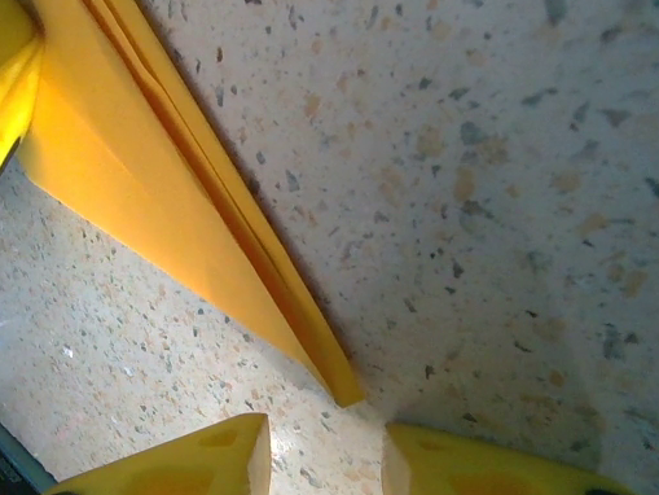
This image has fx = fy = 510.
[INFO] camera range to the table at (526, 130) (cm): 6
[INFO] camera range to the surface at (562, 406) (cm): 7
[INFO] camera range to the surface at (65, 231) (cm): 16
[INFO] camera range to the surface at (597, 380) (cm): 6
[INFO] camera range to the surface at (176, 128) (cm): 10
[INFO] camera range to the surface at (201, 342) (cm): 13
